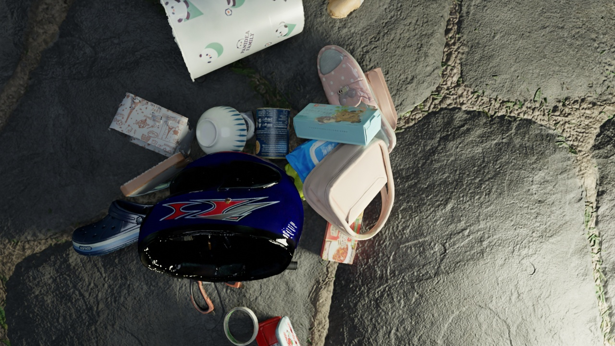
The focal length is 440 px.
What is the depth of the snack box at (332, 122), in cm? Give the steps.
Opposite edges: (293, 122), (380, 126)
Actual size across the line of sight ≈ 18.6 cm
Size in pixels = √((380 − 293)² + (126 − 122)²) = 87 px
Distance from the camera = focal length × actual size ÷ size in pixels = 440 × 18.6 ÷ 87 = 94.1 cm
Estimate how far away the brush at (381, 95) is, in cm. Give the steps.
Opposite edges: (370, 70), (395, 129)
Actual size across the line of sight ≈ 14.5 cm
Size in pixels = √((395 − 370)² + (129 − 70)²) = 64 px
Distance from the camera = focal length × actual size ÷ size in pixels = 440 × 14.5 ÷ 64 = 99.7 cm
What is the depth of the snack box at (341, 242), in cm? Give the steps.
Opposite edges: (361, 213), (351, 264)
Actual size across the line of sight ≈ 12.2 cm
Size in pixels = √((361 − 351)² + (264 − 213)²) = 52 px
Distance from the camera = focal length × actual size ÷ size in pixels = 440 × 12.2 ÷ 52 = 103.2 cm
